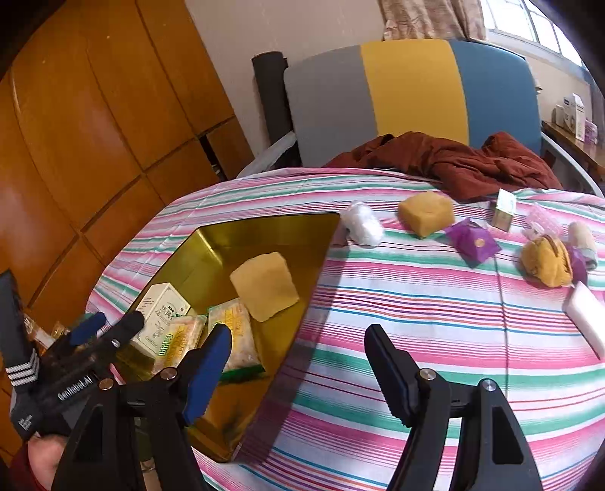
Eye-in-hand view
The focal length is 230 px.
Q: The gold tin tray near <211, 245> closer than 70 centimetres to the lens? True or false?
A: true
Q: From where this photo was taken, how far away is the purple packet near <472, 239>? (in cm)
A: 20.6 centimetres
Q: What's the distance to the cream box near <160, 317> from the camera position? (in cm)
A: 26.5 centimetres
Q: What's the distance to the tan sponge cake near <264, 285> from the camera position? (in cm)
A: 22.6 centimetres
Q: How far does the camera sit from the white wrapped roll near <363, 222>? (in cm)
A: 27.5 centimetres
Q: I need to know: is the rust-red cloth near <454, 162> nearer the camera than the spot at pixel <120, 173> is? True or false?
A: true
